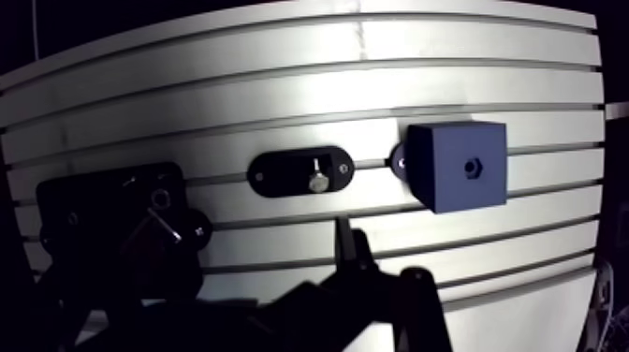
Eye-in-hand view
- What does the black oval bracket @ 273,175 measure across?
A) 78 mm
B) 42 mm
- B) 42 mm
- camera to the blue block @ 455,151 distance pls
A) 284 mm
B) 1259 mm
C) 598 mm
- A) 284 mm
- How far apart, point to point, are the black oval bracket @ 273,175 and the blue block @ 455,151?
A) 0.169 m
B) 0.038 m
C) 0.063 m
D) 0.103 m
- A) 0.169 m
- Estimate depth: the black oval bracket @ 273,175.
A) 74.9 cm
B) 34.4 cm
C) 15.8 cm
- B) 34.4 cm
